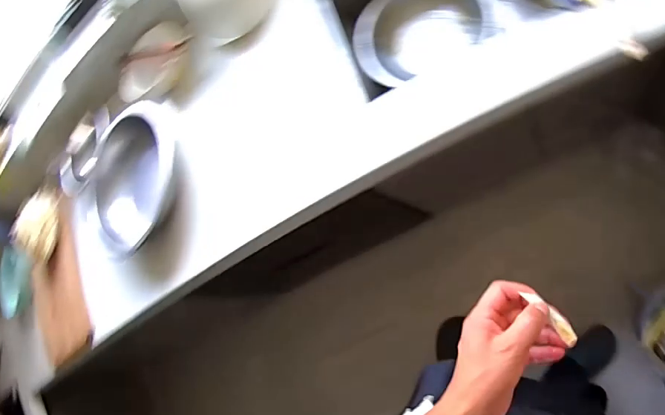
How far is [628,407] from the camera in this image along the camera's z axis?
1.003 metres

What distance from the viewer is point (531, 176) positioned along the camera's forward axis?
3.925 feet

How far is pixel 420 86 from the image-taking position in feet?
2.511

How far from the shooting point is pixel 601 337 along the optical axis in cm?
108.9

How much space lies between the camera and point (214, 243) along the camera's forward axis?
0.881 meters

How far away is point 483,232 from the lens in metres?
1.309

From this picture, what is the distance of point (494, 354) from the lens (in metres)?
0.344

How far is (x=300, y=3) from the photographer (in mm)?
877
